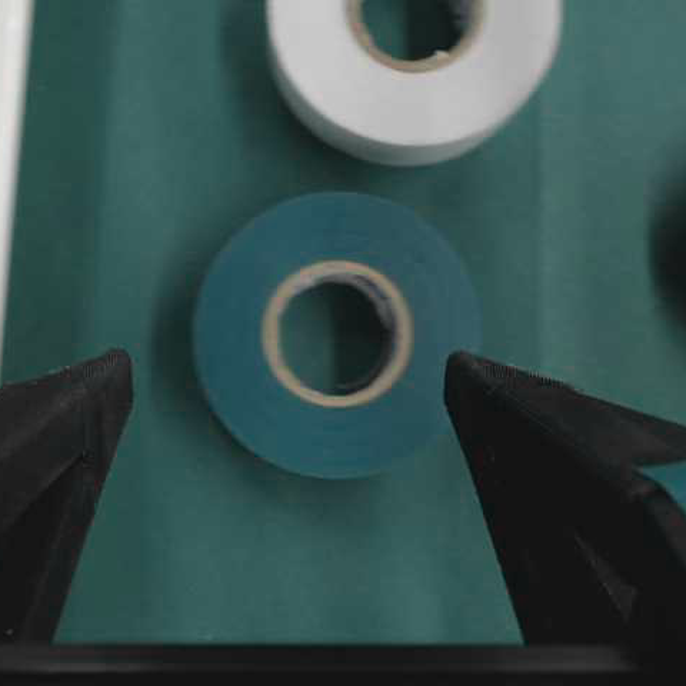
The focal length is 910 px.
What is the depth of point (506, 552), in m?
0.137
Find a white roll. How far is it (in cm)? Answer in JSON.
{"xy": [386, 110], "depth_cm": 23.2}
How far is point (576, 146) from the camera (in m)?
0.252
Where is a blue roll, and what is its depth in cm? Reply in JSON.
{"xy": [360, 242], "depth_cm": 23.0}
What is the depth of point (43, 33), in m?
0.251
